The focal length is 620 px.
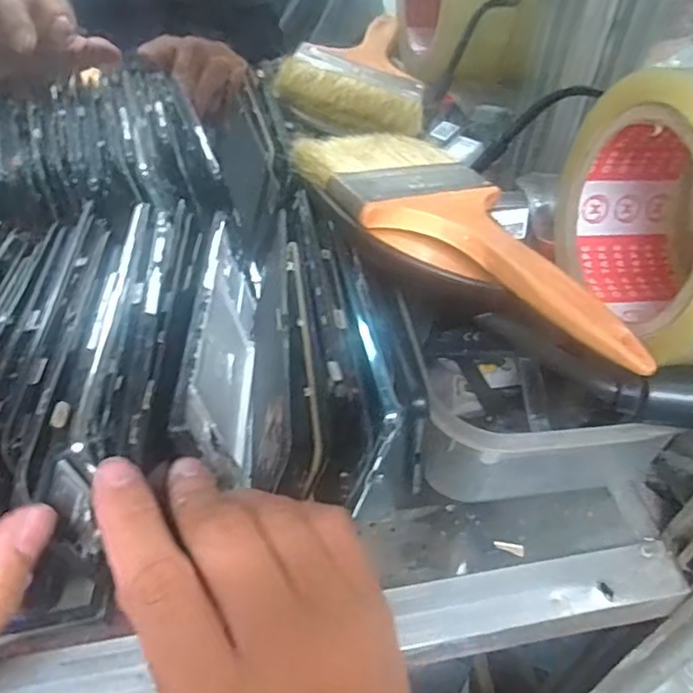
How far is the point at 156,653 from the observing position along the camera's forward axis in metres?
0.182

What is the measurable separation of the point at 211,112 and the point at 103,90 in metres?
0.094

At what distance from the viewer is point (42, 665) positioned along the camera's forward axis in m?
0.237

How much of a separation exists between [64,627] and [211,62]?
0.427m

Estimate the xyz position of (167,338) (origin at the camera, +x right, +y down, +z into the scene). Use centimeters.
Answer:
(-7.6, -0.3, 26.2)

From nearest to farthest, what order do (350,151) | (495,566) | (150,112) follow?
(495,566), (350,151), (150,112)

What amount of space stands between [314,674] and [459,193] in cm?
21.2

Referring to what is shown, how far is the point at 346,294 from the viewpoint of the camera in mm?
290

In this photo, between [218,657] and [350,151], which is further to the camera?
[350,151]

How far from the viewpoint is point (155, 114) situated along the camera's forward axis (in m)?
0.396

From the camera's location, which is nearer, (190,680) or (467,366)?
(190,680)

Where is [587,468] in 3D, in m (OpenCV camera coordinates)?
(0.119, 0.060, 0.304)

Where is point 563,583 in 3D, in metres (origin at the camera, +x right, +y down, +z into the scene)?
(0.095, 0.104, 0.271)

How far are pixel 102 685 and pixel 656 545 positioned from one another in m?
0.245

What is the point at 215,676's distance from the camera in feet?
0.590

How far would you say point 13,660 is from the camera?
0.235m

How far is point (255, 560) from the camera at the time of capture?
201mm

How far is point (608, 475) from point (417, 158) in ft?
0.611

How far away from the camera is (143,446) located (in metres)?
0.232

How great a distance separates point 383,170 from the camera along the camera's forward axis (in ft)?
0.968

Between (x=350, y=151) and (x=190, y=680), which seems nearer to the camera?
(x=190, y=680)

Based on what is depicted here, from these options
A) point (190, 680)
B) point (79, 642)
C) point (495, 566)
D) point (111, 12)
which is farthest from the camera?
point (111, 12)

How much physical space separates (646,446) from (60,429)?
0.260 metres
